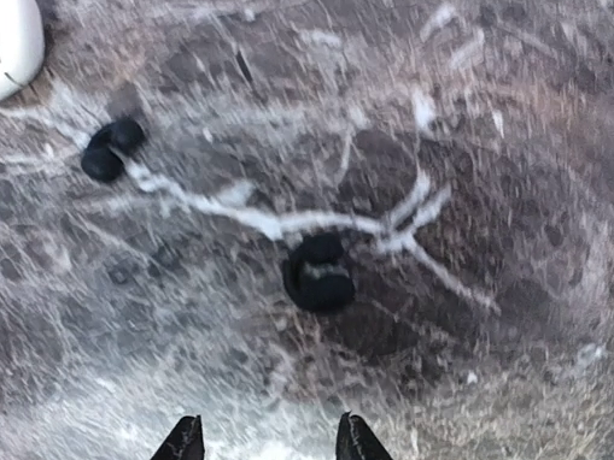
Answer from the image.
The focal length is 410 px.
Q: How far is point (6, 343) from me, looking through this camera?
A: 5.6 in
Q: Along the viewing direction, how far away is point (466, 420)?
A: 5.4 in
Q: Guess how far point (478, 102) is from the lens.
A: 5.7 in
Q: Find the depth of point (490, 379).
A: 5.5 in
Q: Estimate the real-world distance between point (490, 379) and point (100, 222).
A: 6.3 in
Q: Let me know the depth of point (100, 222).
A: 5.7 in
Q: Estimate how far from the lens point (568, 447) is.
A: 5.4 in
